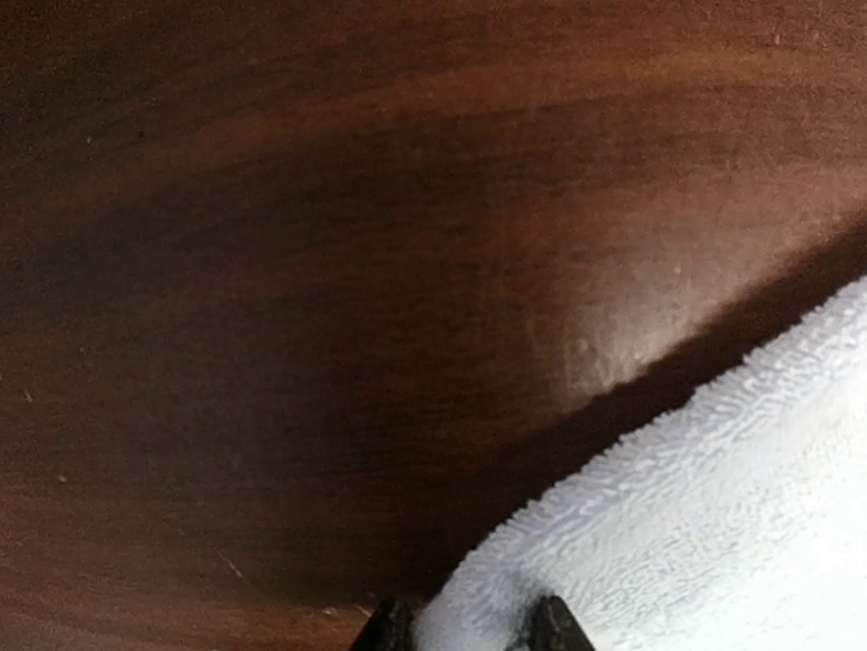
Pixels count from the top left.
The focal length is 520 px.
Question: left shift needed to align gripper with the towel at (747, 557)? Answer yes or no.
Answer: No

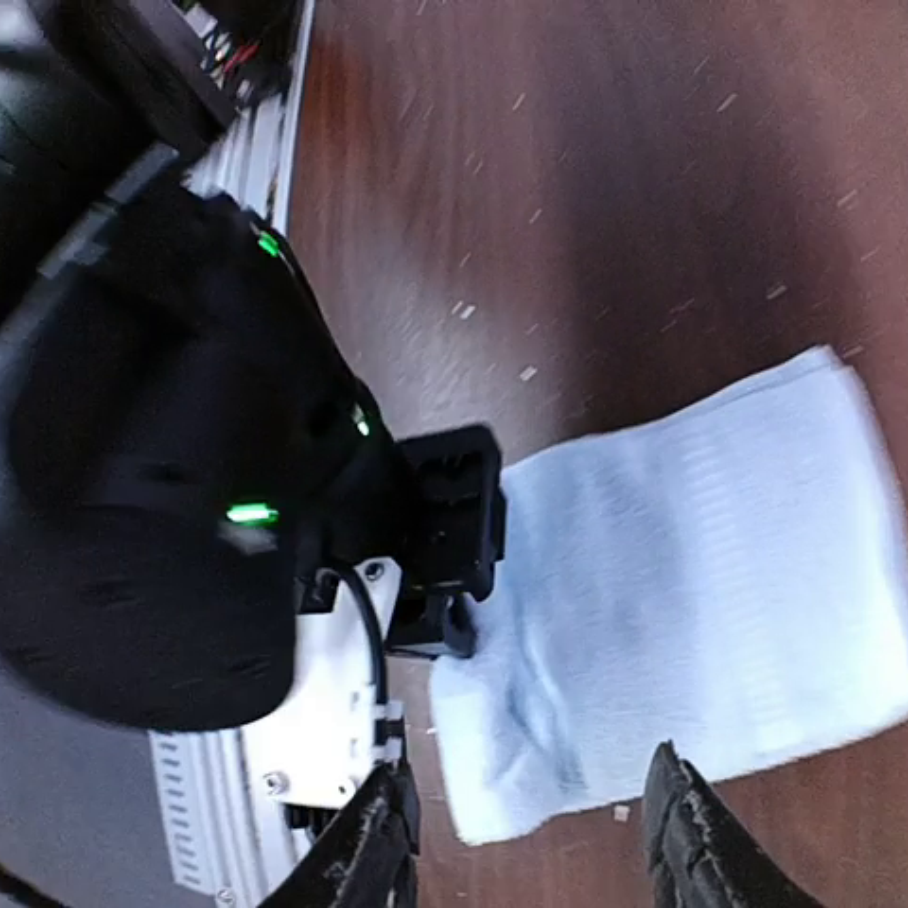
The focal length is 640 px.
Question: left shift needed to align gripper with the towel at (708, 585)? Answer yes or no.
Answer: No

